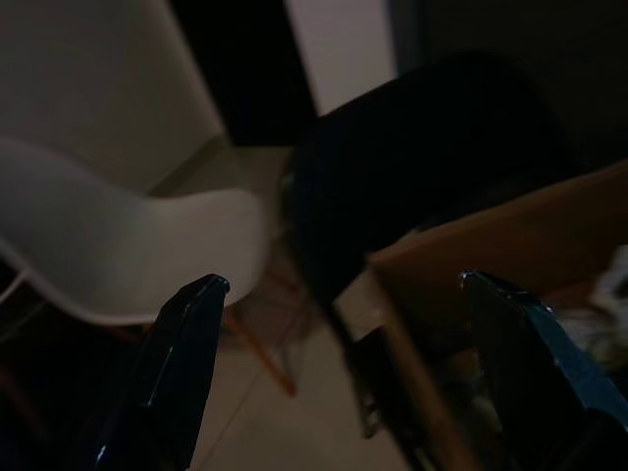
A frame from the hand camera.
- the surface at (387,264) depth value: 19.5 in
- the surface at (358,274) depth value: 19.7 in
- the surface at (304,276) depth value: 18.8 in
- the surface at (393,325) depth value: 16.4 in
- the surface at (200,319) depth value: 3.5 in
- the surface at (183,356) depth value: 3.1 in
